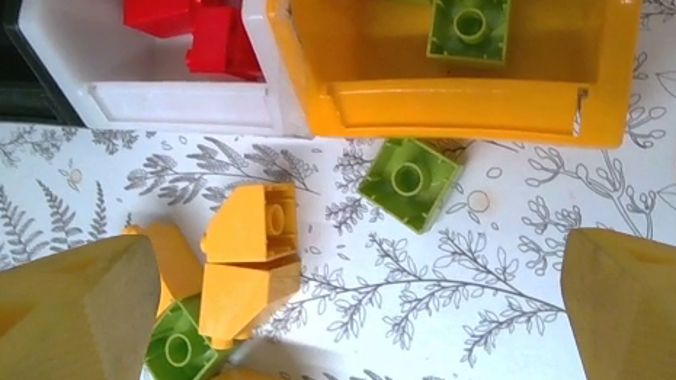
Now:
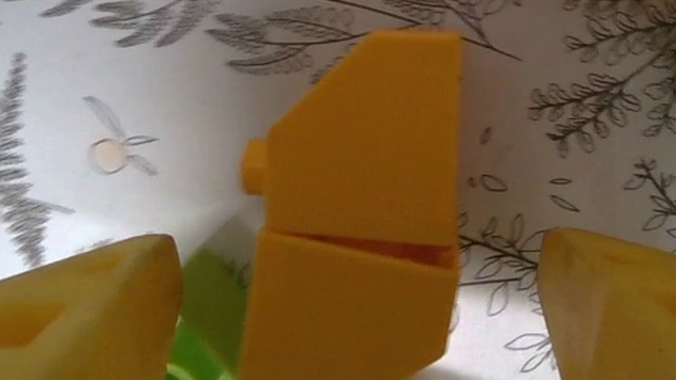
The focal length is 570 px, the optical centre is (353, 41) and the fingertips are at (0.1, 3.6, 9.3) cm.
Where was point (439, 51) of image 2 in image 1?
[257, 191]
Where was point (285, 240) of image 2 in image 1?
[214, 266]
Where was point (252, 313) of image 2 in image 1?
[204, 296]
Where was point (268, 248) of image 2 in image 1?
[208, 269]
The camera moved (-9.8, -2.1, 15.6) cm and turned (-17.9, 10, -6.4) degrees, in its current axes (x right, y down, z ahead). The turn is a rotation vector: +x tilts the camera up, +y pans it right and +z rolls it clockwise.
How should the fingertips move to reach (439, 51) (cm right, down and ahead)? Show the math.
Same point in image 1: (257, 191)
Lens distortion: small
With the camera's turn undone = (257, 191) rotated by (17.9, -10, 6.4) degrees = (148, -5)
Disparity in x = 148 - 439 = -291 px
Pixels from centre = 148 - 353 = -205 px
Depth = (focal length * move right - pixels from centre * move ahead) / disparity = (570 * (-9.8) - (-205) * 15.6) / (-291) = (-5586 - (-3198)) / (-291) = -2388 / (-291) = 8.2 cm
Right of the camera = (x - centre x) * depth / focal length = (439 - 353) * 8.2 / 570 = 1.2 cm
Down from the camera = (y - centre y) * depth / focal length = (51 - 41) * 8.2 / 570 = 0.1 cm
From the fingertips = (right, down, depth) - fingertips = (1.2, 0.1, 8.2) - (0.1, 3.6, 9.3) = (1.1, -3.5, -1.1) cm
Would the fingertips close on that exact spot? no
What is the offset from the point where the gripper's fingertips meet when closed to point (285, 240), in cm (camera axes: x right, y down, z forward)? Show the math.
Same point in image 1: (214, 266)
Lens distortion: small
With the camera's turn undone = (214, 266) rotated by (17.9, -10, 6.4) degrees = (101, 63)
Disparity in x = 101 - 285 = -184 px
Pixels from centre = 101 - 353 = -252 px
Depth = (focal length * move right - pixels from centre * move ahead) / disparity = (570 * (-9.8) - (-252) * 15.6) / (-184) = (-5586 - (-3931.2)) / (-184) = -1654.8 / (-184) = 9.0 cm
Right of the camera = (x - centre x) * depth / focal length = (285 - 353) * 9.0 / 570 = -1.1 cm
Down from the camera = (y - centre y) * depth / focal length = (240 - 41) * 9.0 / 570 = 3.1 cm
From the fingertips = (right, down, depth) - fingertips = (-1.1, 3.1, 9.0) - (0.1, 3.6, 9.3) = (-1.2, -0.5, -0.3) cm
Would the fingertips close on that exact spot? yes
